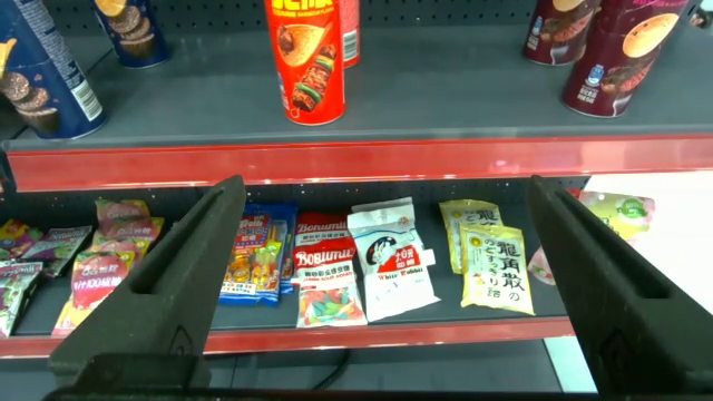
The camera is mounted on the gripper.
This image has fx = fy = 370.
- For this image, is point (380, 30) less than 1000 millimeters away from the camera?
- yes
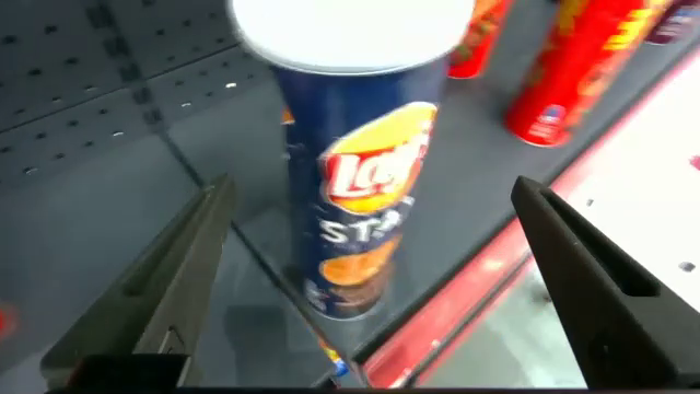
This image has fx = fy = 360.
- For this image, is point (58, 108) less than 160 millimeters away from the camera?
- no
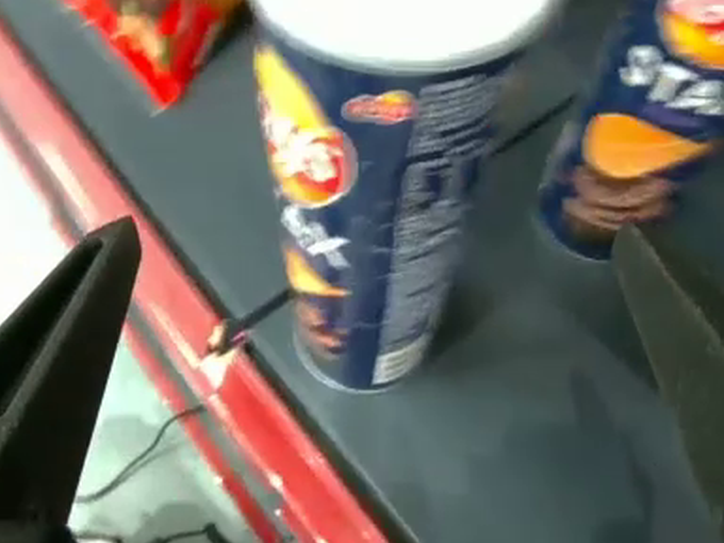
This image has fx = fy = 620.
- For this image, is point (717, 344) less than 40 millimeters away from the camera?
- no
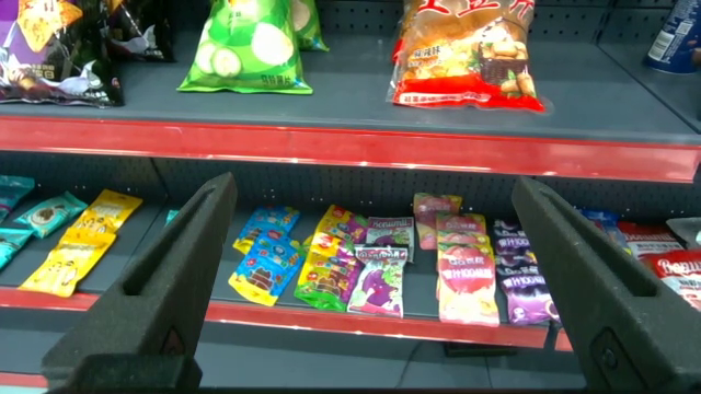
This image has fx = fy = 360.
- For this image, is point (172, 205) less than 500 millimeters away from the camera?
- no
